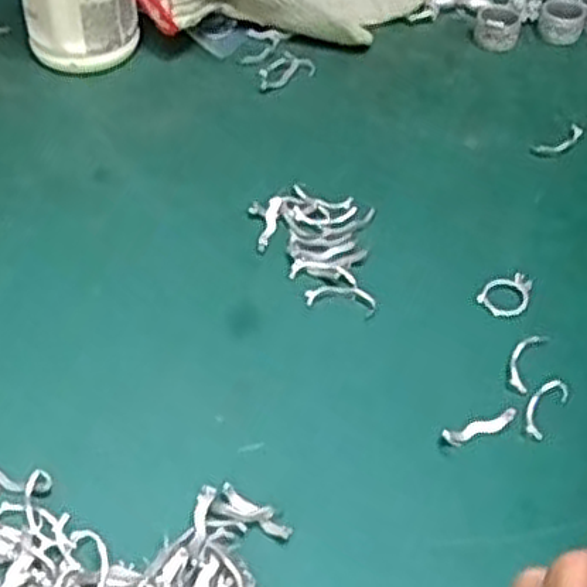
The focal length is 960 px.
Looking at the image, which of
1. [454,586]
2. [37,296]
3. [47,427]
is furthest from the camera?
[37,296]

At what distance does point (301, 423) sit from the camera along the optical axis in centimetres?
40.6

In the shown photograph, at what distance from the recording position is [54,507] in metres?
0.371

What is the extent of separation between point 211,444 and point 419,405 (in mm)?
90

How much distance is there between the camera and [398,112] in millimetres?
555

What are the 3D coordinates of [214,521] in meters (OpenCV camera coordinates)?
(-0.030, 0.087, 0.370)

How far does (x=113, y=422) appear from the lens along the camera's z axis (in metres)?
0.403

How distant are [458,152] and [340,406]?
7.44 inches

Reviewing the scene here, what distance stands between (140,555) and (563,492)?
16.8 cm

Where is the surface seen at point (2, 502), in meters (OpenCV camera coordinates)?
(-0.113, 0.081, 0.372)

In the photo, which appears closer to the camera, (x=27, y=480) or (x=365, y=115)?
(x=27, y=480)

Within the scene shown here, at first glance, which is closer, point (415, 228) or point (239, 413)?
point (239, 413)

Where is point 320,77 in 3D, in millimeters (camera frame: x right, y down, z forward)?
(16, -130, 574)

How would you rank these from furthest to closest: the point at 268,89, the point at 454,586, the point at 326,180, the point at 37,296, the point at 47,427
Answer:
the point at 268,89, the point at 326,180, the point at 37,296, the point at 47,427, the point at 454,586

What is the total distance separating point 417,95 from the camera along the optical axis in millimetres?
568

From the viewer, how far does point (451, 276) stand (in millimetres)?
467

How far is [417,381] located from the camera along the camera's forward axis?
42.2 centimetres

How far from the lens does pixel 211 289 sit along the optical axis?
0.460m

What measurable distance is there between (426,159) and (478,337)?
5.01 inches

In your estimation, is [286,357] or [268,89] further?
[268,89]

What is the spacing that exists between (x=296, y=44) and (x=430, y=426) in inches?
11.25

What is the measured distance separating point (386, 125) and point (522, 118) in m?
0.078

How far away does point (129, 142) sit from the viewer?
529 millimetres
